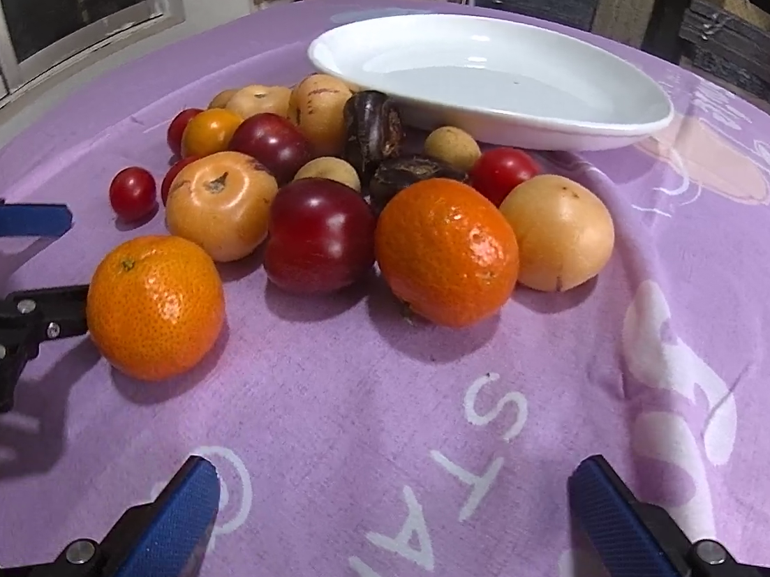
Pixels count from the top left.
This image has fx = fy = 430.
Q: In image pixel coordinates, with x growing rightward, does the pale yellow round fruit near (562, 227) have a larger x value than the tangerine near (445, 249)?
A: yes
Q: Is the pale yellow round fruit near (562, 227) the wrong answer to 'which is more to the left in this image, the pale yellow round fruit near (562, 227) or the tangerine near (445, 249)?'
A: yes
